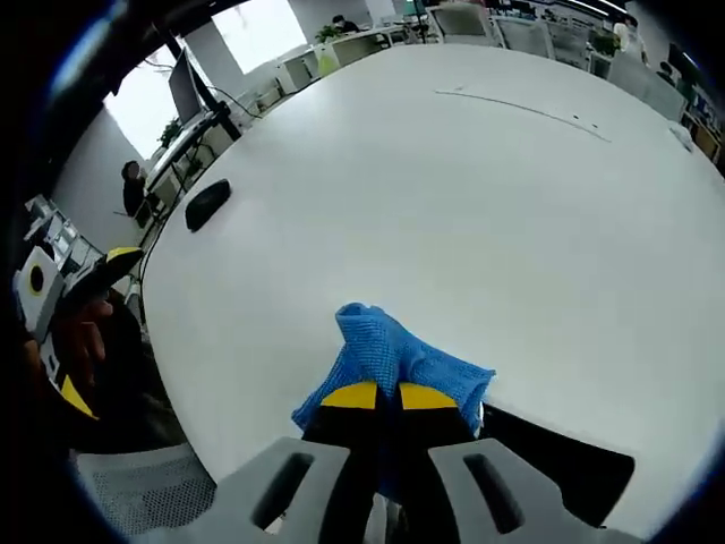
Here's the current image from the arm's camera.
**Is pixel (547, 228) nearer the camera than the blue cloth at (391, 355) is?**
No

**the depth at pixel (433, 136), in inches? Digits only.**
9.4

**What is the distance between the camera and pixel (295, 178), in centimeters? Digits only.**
27.1

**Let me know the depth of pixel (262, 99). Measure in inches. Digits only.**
118.8

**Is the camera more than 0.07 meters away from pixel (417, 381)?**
Yes

